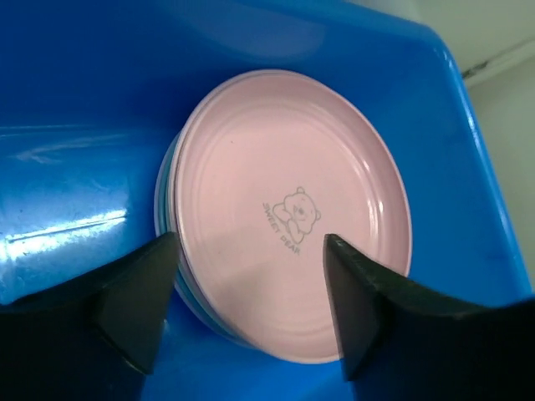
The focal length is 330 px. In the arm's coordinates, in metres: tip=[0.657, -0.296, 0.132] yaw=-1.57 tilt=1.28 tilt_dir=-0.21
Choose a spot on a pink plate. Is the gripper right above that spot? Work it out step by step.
Pink plate: pixel (292, 213)
Going straight down, the gripper lands at: (202, 256)
Error right in the picture: about 0.070 m
Error up in the picture: about 0.038 m
Picture right, in the arm's axes = (cos(yaw), sin(yaw)) = (cos(-1.57), sin(-1.57)) = (0.001, -1.000)
Picture up, in the arm's axes = (-sin(yaw), cos(yaw)) = (1.000, 0.001)
Move = error right * picture right + error up * picture up = 0.070 * (0.001, -1.000) + 0.038 * (1.000, 0.001) = (0.038, -0.070) m
New position = tip + move = (0.657, -0.296) + (0.038, -0.070) = (0.695, -0.366) m
Distance to move = sqrt(0.038^2 + (-0.070)^2) = 0.080 m
Lined up (within 0.02 m)? 0.080 >= 0.02, so no
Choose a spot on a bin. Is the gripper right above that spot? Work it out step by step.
Bin: pixel (76, 167)
Going straight down, the gripper lands at: (202, 256)
Error right in the picture: about -0.069 m
Error up in the picture: about 0.057 m
Picture right, in the arm's axes = (cos(yaw), sin(yaw)) = (cos(-1.57), sin(-1.57)) = (0.001, -1.000)
Picture up, in the arm's axes = (-sin(yaw), cos(yaw)) = (1.000, 0.001)
Move = error right * picture right + error up * picture up = -0.069 * (0.001, -1.000) + 0.057 * (1.000, 0.001) = (0.057, 0.069) m
New position = tip + move = (0.657, -0.296) + (0.057, 0.069) = (0.714, -0.227) m
Distance to move = sqrt(0.057^2 + 0.069^2) = 0.089 m
Lined up (within 0.02 m)? 0.089 >= 0.02, so no
